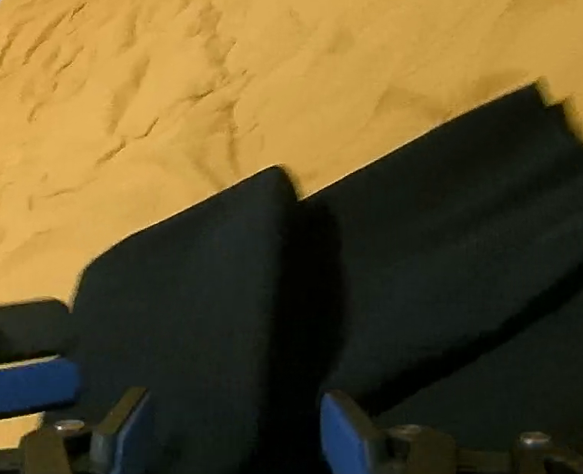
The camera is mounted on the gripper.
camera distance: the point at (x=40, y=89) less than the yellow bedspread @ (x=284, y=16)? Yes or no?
no

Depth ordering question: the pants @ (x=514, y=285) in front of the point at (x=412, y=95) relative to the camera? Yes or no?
yes

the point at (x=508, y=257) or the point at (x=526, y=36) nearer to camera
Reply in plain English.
Looks like the point at (x=508, y=257).

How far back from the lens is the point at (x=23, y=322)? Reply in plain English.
It's about 16.5 cm away.

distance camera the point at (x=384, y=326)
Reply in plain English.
Estimated at 21.0 cm.

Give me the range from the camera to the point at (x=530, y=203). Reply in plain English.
That's 21.8 cm.

